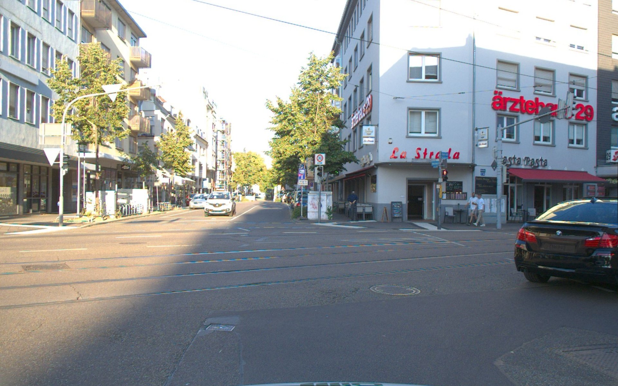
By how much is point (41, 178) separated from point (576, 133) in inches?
1352

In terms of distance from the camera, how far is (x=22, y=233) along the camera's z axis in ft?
63.7

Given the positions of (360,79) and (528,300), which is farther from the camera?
(360,79)

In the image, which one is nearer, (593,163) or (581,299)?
(581,299)

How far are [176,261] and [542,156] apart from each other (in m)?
28.4

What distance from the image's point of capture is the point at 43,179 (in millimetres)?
31372

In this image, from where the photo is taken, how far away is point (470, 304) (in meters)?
7.17

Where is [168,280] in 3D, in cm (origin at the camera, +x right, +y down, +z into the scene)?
(-245, 146, 875)

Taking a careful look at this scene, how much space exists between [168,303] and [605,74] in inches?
1486

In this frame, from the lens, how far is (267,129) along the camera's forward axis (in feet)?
109

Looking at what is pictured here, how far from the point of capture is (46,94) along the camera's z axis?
3105 cm

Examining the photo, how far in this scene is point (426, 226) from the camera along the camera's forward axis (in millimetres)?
27512

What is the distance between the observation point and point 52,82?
27.4 meters

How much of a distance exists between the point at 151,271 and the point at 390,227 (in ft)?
58.6

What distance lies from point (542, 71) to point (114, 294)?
32.7m

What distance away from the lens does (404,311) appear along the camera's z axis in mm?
6711

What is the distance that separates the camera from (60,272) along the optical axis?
9565 millimetres

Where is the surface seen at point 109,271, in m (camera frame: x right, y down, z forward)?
(-3.74, 1.43, 9.51)

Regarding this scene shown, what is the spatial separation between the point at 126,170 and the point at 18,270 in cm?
3522

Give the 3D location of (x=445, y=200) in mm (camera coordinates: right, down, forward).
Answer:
(7666, 572, 30359)

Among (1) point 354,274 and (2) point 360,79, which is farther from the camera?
(2) point 360,79

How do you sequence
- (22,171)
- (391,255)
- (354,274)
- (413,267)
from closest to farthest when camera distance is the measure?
(354,274) → (413,267) → (391,255) → (22,171)

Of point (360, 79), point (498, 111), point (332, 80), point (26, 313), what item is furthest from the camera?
point (360, 79)
